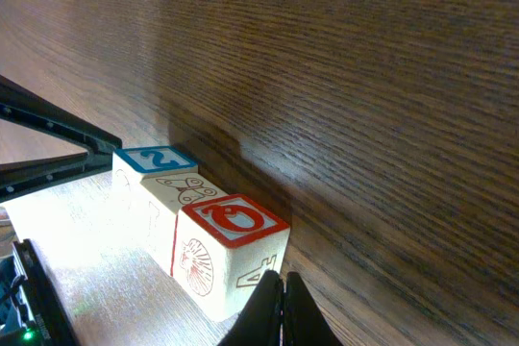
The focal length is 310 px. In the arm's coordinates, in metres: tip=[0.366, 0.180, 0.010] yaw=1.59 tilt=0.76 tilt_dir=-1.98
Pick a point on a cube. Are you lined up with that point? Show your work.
Cube: at (232, 235)
Going straight down, the gripper lands at: (317, 264)
Gap right in the picture ≈ -0.019 m
Gap up in the picture ≈ 0.012 m
Picture right, in the arm's axes = (cos(yaw), sin(yaw)) = (cos(1.59), sin(1.59)) = (-0.019, 1.000)
Picture up, in the arm's axes = (-sin(yaw), cos(yaw)) = (-1.000, -0.019)
Move = gap right × picture right + gap up × picture up = -0.019 × (-0.019, 1.000) + 0.012 × (-1.000, -0.019) = (-0.012, -0.019) m
Target = tip + move = (0.366, 0.180) + (-0.012, -0.019) = (0.354, 0.161) m
Distance to move = √((-0.012)² + (-0.019)²) = 0.022 m
Lined up (within 0.02 m)? 0.022 ≥ 0.02, so no
